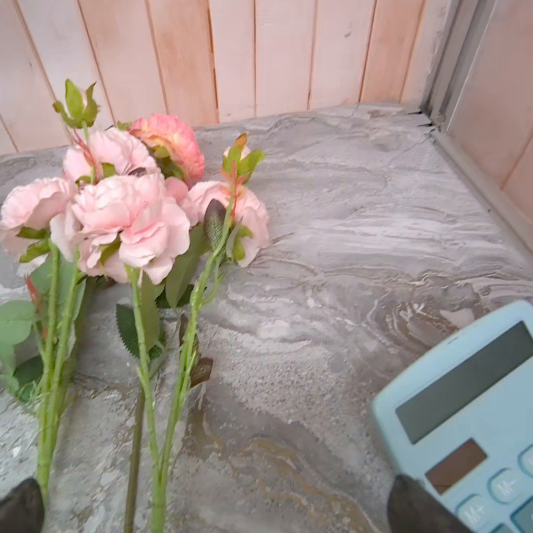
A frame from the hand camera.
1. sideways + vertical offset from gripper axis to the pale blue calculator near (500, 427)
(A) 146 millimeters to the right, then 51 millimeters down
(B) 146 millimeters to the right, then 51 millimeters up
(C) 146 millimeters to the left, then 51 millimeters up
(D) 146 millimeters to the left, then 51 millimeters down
A
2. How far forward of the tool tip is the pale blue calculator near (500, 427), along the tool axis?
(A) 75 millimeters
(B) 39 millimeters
A
